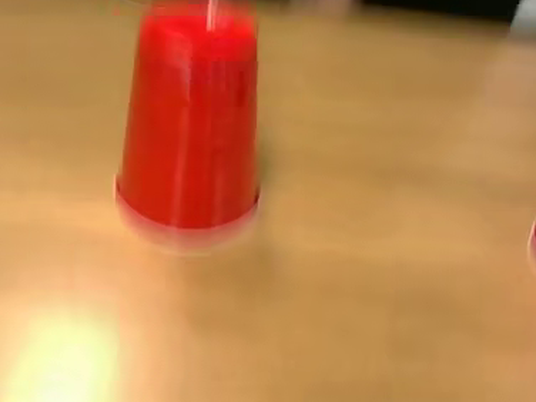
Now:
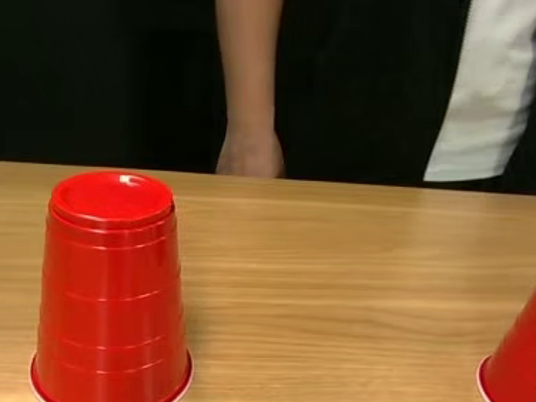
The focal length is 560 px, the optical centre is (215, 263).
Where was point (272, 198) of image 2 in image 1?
[351, 39]
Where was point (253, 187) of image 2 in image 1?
[332, 26]
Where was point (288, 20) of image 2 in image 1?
out of view
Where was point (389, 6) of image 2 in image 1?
out of view
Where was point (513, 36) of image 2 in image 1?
out of view
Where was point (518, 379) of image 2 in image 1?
out of view
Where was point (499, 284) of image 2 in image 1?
out of view
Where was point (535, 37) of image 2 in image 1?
out of view
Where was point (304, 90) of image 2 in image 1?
out of view
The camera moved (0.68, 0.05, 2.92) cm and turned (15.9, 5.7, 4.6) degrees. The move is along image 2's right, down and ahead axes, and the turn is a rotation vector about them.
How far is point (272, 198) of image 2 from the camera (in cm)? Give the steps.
In image 1: (351, 39)
Lens distortion: small
Corrected for the turn = (351, 39) rotated by (-15.9, -5.7, -4.6) degrees = (275, 200)
Shift in x = 275 - 272 = 3 px, too small to triangulate
Depth ≈ 58.2 cm
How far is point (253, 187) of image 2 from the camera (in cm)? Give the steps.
In image 1: (332, 26)
Lens distortion: small
Corrected for the turn = (332, 26) rotated by (-15.9, -5.7, -4.6) degrees = (257, 190)
Shift in x = 257 - 253 = 4 px, too small to triangulate
Depth ≈ 60.0 cm
